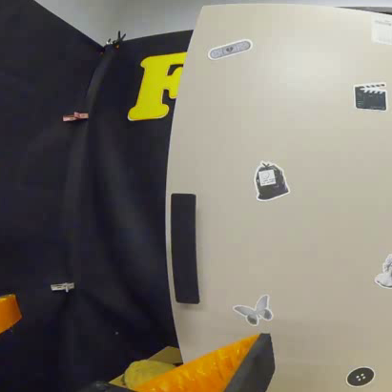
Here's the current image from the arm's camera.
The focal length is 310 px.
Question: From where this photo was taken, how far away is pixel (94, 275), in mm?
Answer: Looks like 1061 millimetres.

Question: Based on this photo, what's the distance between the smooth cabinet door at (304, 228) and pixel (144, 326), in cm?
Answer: Straight line: 93.4 centimetres.

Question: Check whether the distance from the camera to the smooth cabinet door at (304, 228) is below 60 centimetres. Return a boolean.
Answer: True

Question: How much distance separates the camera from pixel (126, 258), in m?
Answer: It's roughly 1.039 metres from the lens.

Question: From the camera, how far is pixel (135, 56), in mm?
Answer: Pixel (135, 56) sits about 1031 millimetres away.

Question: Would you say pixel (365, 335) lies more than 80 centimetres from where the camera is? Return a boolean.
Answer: False

